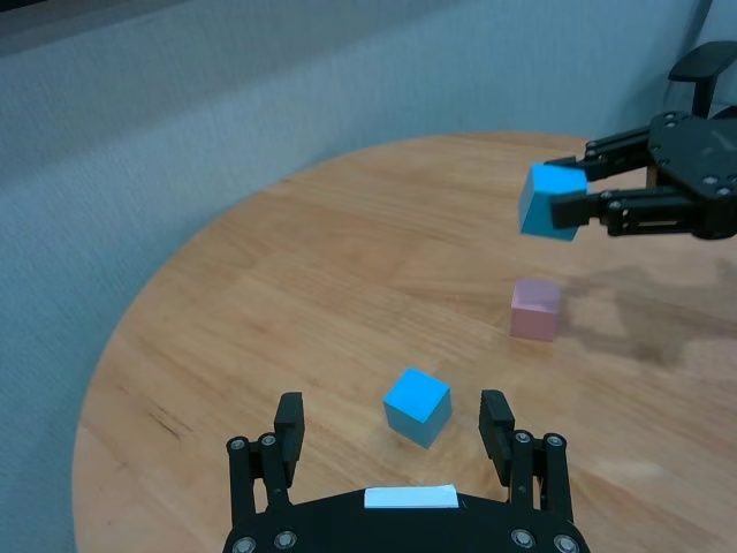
closest to cam between the blue block at (418,408) and the pink block at (536,300)?
a. the pink block
b. the blue block
Answer: b
gripper aperture needed for the pink block at (536,300)?
a. 2.9 cm
b. 0.7 cm
c. 1.4 cm
d. 0.3 cm
Answer: a
Give me the width of the blue block at (418,408), please.
a. 4.0 cm
b. 8.6 cm
Answer: a
